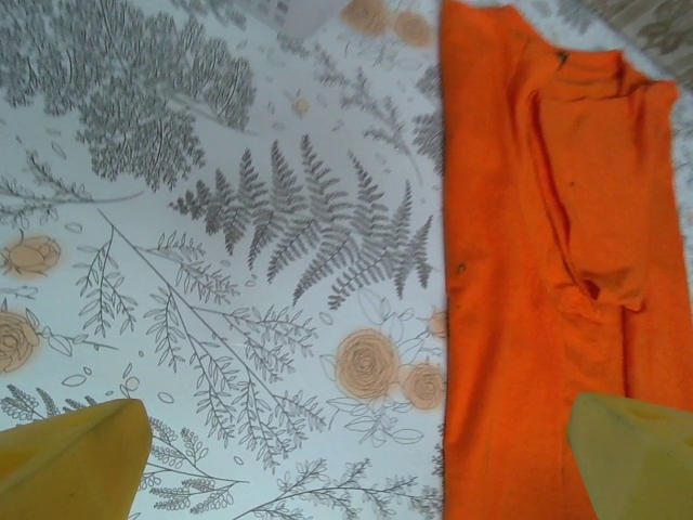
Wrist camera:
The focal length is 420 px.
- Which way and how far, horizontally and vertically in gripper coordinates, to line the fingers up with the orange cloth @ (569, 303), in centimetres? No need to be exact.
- right 16 cm, down 9 cm
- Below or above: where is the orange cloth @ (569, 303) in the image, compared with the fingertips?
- above
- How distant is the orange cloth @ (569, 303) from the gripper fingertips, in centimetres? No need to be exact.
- approx. 27 cm
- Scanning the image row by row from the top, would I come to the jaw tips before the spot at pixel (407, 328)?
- no
